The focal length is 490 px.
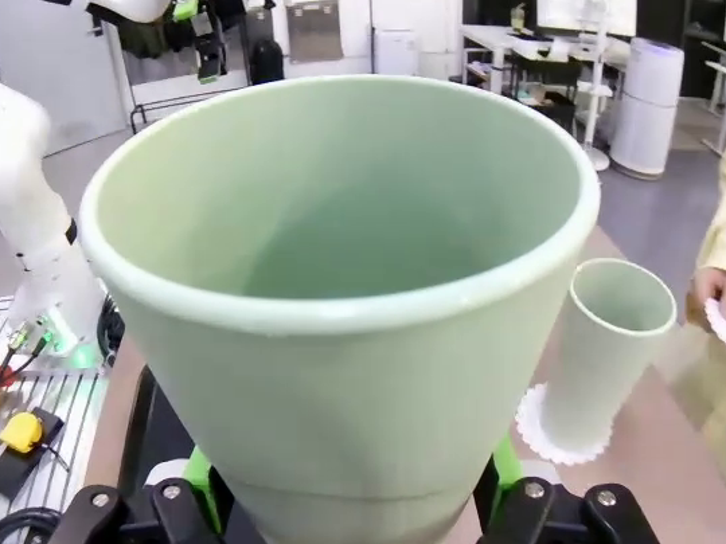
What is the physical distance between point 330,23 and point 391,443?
4050mm

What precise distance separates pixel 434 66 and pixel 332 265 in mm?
4200

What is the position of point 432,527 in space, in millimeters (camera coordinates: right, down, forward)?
(16, 55, 95)

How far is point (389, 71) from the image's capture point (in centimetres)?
372.1

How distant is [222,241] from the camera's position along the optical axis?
10.8 cm

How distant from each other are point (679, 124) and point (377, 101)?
15.237ft

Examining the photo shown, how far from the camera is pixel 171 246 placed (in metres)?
0.09

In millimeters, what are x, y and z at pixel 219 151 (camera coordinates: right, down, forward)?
(-30, -26, 99)

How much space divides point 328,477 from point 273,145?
7.1cm

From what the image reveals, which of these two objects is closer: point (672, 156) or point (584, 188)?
point (584, 188)

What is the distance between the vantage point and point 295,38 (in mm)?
3602

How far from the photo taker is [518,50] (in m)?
2.43

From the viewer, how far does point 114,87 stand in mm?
3474

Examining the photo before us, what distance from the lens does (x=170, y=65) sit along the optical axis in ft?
11.60

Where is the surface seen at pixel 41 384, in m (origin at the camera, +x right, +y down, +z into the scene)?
(-0.514, 0.178, 0.644)

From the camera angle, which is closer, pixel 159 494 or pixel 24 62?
pixel 159 494

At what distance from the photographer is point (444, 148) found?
0.333 ft

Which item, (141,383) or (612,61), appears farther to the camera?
(612,61)

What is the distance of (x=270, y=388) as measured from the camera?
60 mm

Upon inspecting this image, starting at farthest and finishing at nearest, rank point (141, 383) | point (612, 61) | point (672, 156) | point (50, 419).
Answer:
point (672, 156) → point (612, 61) → point (50, 419) → point (141, 383)

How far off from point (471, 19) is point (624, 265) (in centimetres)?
400.6

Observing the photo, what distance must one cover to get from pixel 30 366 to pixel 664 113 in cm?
309.2

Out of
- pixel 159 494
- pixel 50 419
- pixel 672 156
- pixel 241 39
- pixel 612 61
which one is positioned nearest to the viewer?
pixel 159 494
